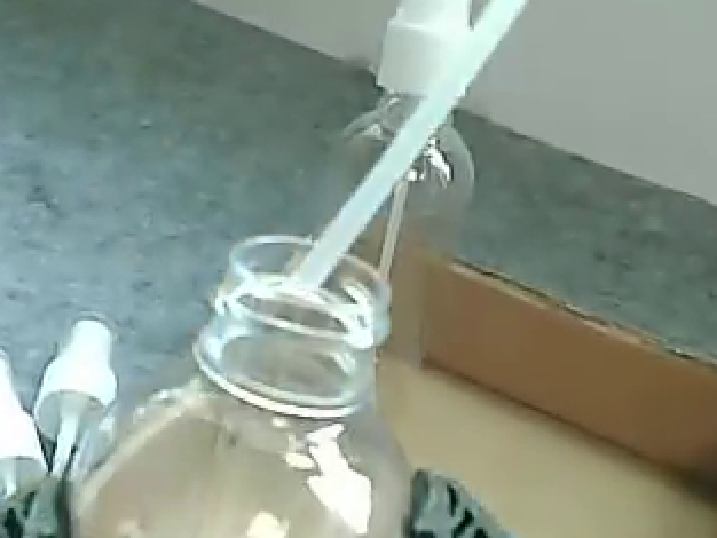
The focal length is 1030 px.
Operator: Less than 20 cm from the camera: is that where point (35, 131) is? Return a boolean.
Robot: False
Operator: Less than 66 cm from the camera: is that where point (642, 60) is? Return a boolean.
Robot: True
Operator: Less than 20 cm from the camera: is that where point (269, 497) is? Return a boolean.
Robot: True
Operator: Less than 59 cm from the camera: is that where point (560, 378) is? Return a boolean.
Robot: True
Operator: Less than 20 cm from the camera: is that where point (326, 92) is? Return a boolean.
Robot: False
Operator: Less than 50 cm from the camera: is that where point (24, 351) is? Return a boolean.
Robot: True
